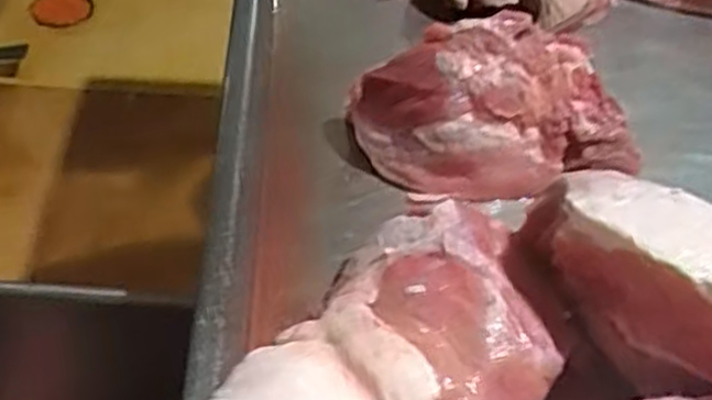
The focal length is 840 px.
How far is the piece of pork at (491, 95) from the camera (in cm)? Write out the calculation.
Edge pixels: (346, 117), (625, 117)
Real size ≈ 26.2 cm
Size in the image = 625 - 346 = 279 px
Distance = focal length * real size / size in the image = 840 * 26.2 / 279 = 78.9 cm
